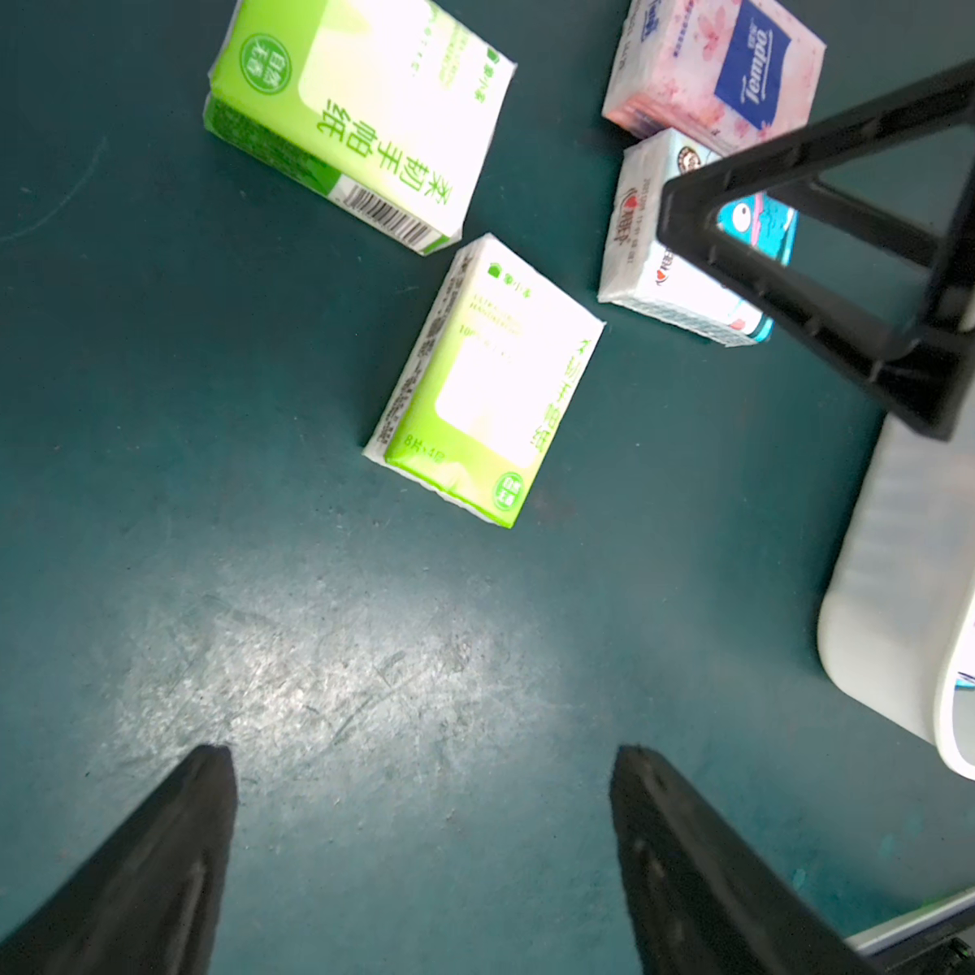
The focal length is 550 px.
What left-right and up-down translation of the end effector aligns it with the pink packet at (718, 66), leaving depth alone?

right 3.8 in / up 4.7 in

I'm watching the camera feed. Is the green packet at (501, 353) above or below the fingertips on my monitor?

above

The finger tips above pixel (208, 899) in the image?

yes

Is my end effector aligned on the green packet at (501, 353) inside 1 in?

no

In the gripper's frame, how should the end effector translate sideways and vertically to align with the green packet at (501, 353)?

right 0.9 in / up 1.7 in

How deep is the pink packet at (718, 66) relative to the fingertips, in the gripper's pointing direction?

6.3 in

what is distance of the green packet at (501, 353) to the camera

6.6 in

